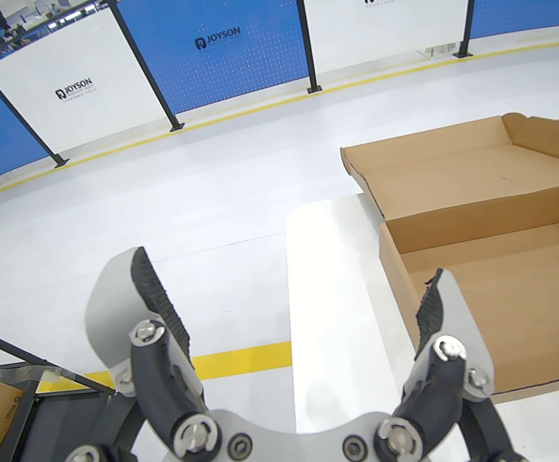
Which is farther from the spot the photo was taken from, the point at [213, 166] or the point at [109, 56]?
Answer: point at [109, 56]
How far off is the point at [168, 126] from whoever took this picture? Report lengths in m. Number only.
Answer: 3.09
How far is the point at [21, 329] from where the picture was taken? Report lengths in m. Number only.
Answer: 1.44
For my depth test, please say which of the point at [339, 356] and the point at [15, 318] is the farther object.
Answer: point at [15, 318]
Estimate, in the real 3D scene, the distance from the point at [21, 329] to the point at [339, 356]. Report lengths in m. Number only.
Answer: 1.93
